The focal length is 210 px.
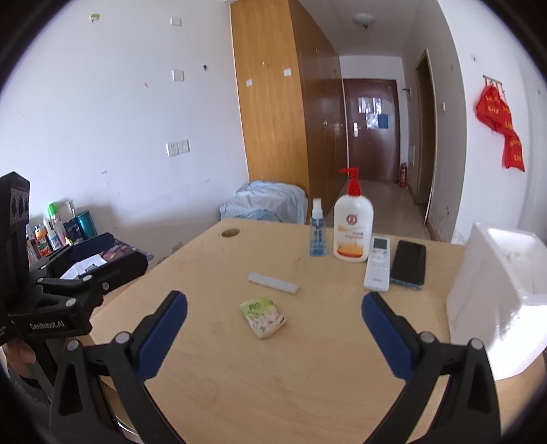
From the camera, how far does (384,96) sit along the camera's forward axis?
2.81 metres

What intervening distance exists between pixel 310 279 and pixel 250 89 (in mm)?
1749

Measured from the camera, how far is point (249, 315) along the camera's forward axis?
0.31 m

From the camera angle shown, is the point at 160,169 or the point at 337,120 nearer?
the point at 160,169

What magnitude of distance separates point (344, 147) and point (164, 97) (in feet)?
9.86

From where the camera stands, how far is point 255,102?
155.2 centimetres

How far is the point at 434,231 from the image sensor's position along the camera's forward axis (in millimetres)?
1652

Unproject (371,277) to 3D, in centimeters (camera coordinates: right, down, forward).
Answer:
(18.1, 8.4, 35.4)

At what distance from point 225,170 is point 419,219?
226.6cm

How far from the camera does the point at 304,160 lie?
1.64 meters

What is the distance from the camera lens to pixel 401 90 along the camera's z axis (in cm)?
259.4

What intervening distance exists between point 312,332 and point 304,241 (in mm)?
277

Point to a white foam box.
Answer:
[496, 307]

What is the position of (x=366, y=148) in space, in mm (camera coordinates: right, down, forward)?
(1744, -1586, 3450)

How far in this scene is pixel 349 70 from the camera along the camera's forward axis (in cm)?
283.6

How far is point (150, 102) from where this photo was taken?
90.1 centimetres

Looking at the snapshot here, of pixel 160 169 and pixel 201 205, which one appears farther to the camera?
pixel 201 205

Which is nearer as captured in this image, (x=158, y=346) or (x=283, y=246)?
(x=158, y=346)
